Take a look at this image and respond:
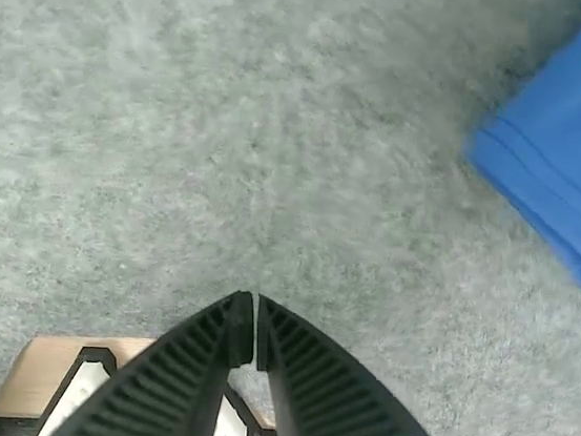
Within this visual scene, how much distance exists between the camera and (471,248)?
22.6cm

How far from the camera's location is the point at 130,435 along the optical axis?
0.259ft

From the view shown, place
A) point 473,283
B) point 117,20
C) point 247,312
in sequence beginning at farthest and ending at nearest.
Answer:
point 473,283 > point 117,20 > point 247,312

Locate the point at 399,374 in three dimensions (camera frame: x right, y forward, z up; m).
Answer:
(0.057, 0.250, -0.081)

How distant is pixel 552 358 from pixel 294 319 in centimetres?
19.1

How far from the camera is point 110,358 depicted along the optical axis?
0.24 m

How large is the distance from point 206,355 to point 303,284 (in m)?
0.13

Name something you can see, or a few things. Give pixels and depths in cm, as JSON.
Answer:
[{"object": "folded blue shirt", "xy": [559, 177], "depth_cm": 18.7}, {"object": "brown board", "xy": [39, 371], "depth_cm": 25.0}]

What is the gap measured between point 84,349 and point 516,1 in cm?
25.1

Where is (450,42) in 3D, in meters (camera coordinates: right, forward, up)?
(0.063, 0.193, 0.069)

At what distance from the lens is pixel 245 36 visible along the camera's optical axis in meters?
0.19

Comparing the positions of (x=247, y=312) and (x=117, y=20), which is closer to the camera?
(x=247, y=312)

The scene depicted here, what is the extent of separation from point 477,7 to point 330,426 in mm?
170

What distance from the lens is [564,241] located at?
0.20m

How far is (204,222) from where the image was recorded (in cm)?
21.8

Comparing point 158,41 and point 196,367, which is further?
point 158,41

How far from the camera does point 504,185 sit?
0.19 m

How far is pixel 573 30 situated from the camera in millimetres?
193
